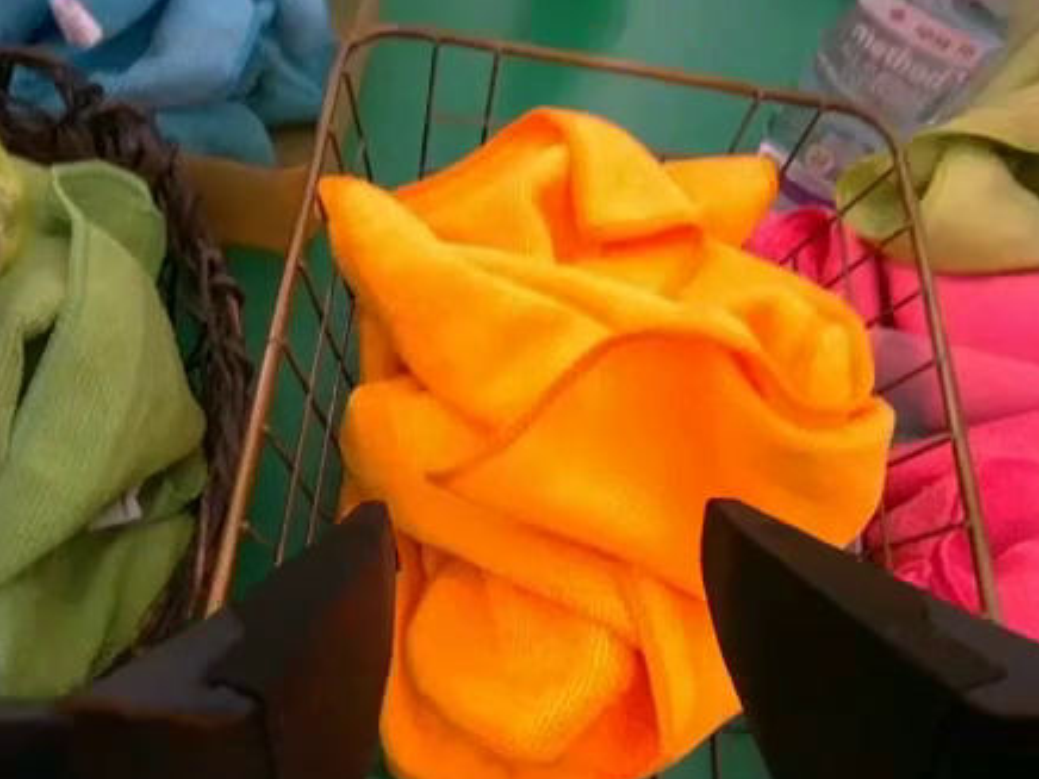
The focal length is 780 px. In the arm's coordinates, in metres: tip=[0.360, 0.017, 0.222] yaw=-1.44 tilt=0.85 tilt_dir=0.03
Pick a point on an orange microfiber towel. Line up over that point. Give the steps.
Orange microfiber towel: at (594, 420)
Spot straight below the gripper: (451, 699)
Offset right in the picture ≈ 0.035 m
Offset up in the picture ≈ 0.068 m
Picture right, in the arm's axes = (cos(yaw), sin(yaw)) = (cos(-1.44), sin(-1.44)) = (0.130, -0.991)
Picture up, in the arm's axes = (-sin(yaw), cos(yaw)) = (0.991, 0.130)
Move = offset right × picture right + offset up × picture up = 0.035 × (0.130, -0.991) + 0.068 × (0.991, 0.130) = (0.072, -0.026) m
New position = tip + move = (0.360, 0.017) + (0.072, -0.026) = (0.432, -0.009) m
Length of the move = √(0.072² + (-0.026)²) = 0.077 m
Lined up already (within 0.02 m)? 0.077 ≥ 0.02, so no
